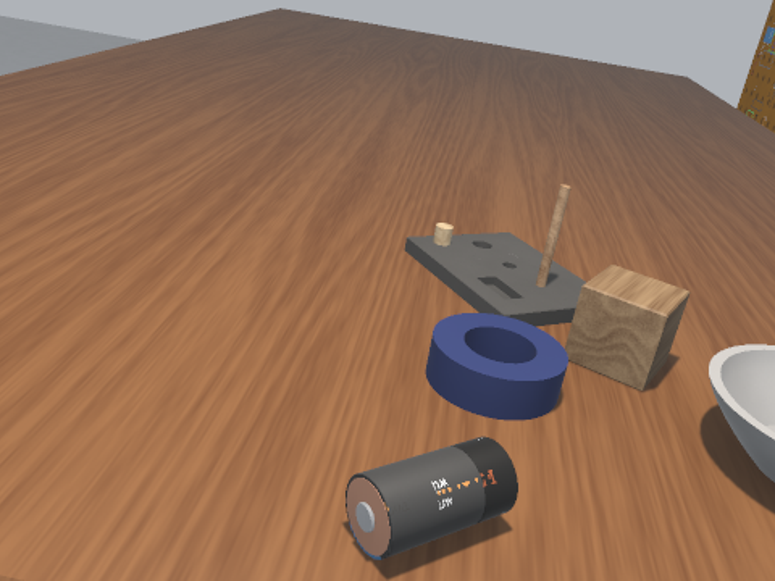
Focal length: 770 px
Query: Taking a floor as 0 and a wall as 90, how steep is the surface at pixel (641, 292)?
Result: About 0 degrees.
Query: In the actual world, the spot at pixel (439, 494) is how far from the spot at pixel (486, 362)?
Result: About 9.5 centimetres.
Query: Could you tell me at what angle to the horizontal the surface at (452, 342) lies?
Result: About 0 degrees.
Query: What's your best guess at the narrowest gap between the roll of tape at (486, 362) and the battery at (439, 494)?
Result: About 4.7 centimetres.
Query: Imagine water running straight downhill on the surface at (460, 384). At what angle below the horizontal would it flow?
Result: About 90 degrees.
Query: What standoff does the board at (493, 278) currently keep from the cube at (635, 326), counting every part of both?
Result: About 1.2 centimetres.
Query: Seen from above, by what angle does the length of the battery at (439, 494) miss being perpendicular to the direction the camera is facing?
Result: About 34 degrees.
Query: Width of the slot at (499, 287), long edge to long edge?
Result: About 1.3 centimetres.
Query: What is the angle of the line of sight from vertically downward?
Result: About 66 degrees.
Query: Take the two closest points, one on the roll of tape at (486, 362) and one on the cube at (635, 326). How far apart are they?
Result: About 1.9 centimetres.
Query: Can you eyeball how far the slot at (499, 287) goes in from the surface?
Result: About 0.5 centimetres.
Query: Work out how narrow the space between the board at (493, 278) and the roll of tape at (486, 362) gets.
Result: About 2.3 centimetres.
